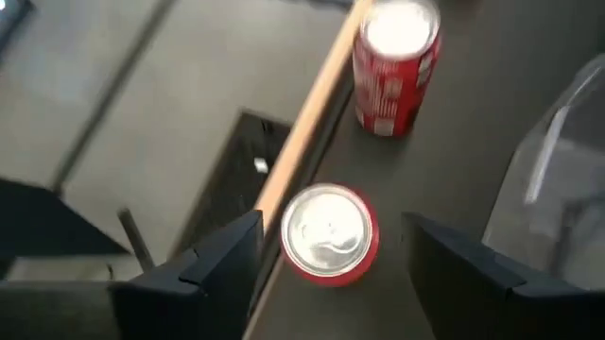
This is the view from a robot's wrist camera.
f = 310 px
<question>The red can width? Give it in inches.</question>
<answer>Approx. 2.6 inches.</answer>
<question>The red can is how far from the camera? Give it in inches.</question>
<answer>Approx. 7.7 inches.</answer>
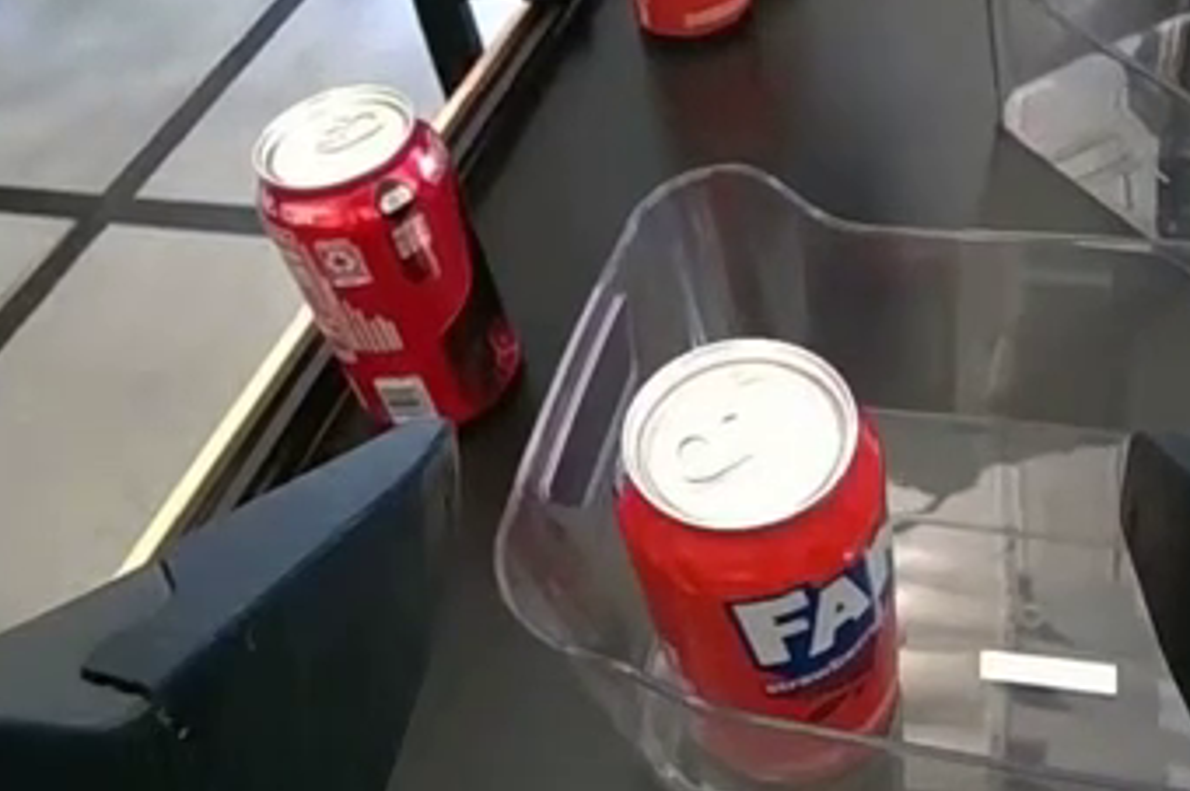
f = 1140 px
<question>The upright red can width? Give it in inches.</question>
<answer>Approx. 2.3 inches.</answer>
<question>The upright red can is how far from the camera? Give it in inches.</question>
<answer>Approx. 9.5 inches.</answer>
